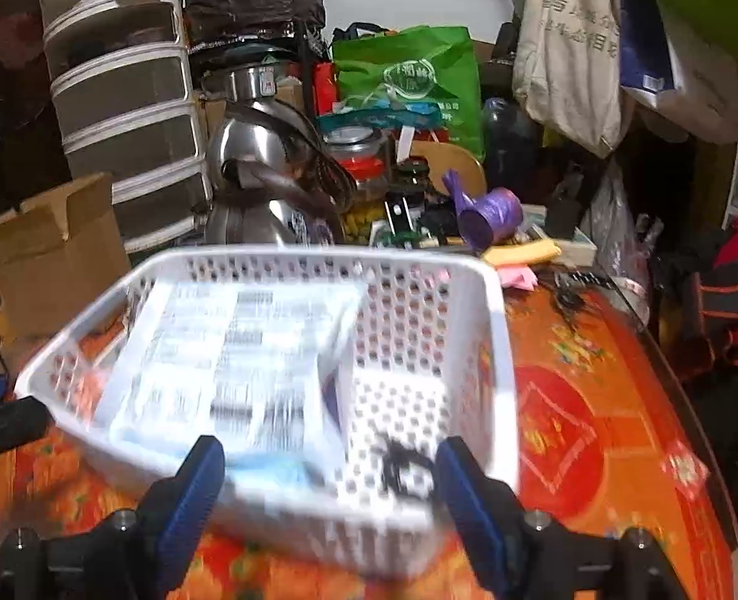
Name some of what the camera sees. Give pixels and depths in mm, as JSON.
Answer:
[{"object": "white perforated basket", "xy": [497, 349], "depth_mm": 188}, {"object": "white printed soft pack", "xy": [235, 349], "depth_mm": 203}]

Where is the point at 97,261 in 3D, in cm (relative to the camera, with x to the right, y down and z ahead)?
(-35.1, -6.0, 40.9)

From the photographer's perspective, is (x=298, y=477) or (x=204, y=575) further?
(x=204, y=575)

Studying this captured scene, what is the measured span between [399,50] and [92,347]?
2.951 feet

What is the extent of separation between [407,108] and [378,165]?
46.3 centimetres

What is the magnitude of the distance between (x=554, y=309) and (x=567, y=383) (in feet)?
0.415

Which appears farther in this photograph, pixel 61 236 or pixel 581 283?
pixel 581 283

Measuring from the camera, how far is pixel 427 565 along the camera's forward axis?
19.1cm

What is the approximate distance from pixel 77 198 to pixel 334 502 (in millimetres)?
453

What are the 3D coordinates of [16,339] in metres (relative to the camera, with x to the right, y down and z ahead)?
(-0.561, 0.045, 0.419)

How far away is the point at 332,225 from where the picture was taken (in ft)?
1.263

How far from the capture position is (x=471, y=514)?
0.084 metres

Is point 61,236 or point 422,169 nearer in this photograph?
point 61,236

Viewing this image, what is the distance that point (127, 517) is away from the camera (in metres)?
0.063

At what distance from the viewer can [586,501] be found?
0.223 metres

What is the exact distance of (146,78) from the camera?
0.409m

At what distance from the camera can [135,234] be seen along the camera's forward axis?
503mm

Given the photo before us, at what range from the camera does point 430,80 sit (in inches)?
32.16
